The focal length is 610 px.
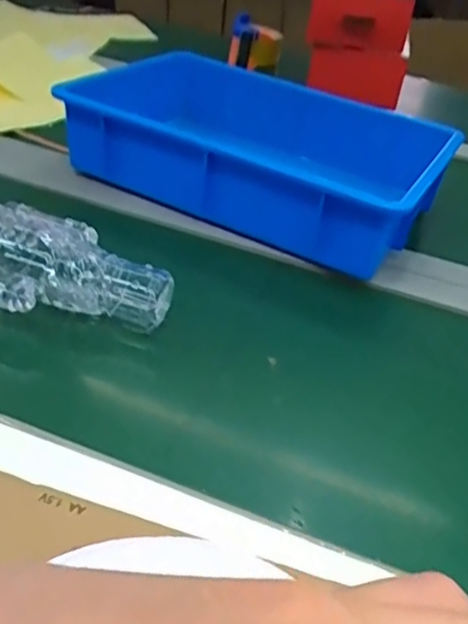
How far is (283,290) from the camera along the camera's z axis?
60.5 cm

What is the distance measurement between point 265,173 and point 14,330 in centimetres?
28.7

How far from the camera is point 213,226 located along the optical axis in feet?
2.26

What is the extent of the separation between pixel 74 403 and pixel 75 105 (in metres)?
0.31

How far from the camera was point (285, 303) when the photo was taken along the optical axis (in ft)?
1.95

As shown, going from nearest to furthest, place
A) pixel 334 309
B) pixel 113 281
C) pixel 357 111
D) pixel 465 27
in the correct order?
pixel 113 281, pixel 334 309, pixel 357 111, pixel 465 27

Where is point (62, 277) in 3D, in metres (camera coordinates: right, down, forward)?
(-0.147, -0.030, 0.523)

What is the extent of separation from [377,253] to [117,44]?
2.446 ft

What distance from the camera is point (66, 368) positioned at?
0.54 metres

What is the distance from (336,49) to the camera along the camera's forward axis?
940 millimetres

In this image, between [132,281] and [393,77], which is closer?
[132,281]

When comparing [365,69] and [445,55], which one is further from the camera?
[445,55]

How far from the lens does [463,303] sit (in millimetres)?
589

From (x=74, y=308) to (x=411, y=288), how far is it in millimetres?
325

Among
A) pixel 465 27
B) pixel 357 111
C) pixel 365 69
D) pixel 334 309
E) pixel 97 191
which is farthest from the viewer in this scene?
pixel 465 27

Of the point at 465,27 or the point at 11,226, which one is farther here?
the point at 465,27

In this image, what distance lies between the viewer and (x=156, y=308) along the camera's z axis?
20.76 inches

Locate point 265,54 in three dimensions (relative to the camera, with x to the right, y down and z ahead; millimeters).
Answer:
(55, -450, 1069)

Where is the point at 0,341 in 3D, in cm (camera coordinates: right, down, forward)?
(-21.1, 2.7, 55.0)

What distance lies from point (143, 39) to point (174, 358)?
0.85 metres

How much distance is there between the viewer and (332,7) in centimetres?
88.7

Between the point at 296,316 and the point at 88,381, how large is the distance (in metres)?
0.20

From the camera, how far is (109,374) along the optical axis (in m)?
0.54
